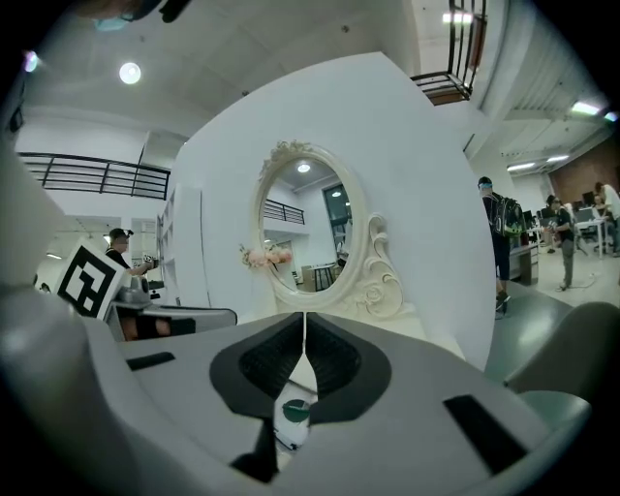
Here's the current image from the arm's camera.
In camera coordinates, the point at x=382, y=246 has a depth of 16.0 inches.
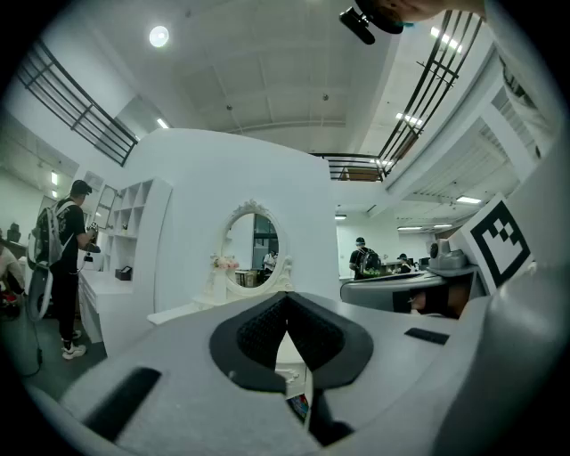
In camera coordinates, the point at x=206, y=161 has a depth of 51.2 inches.
